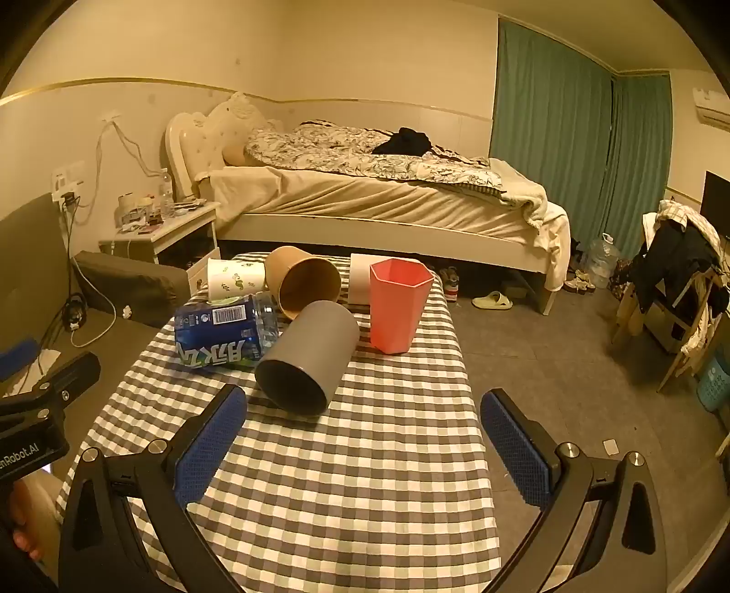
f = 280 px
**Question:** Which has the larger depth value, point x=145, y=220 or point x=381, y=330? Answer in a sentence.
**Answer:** Of point x=145, y=220 and point x=381, y=330, the one farther from the camera is point x=145, y=220.

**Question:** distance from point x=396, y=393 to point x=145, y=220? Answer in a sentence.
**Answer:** Going straight from point x=396, y=393 to point x=145, y=220 covers 45.6 inches.

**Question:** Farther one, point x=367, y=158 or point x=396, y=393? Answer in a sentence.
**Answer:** Looking at point x=367, y=158 and point x=396, y=393, the one further back is point x=367, y=158.

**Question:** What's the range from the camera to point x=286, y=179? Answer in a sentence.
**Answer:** In this image, the depth of point x=286, y=179 is roughly 46.6 inches.

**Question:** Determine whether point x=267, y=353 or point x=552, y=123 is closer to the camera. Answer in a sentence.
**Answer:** Between point x=267, y=353 and point x=552, y=123, the lens is nearest to point x=267, y=353.

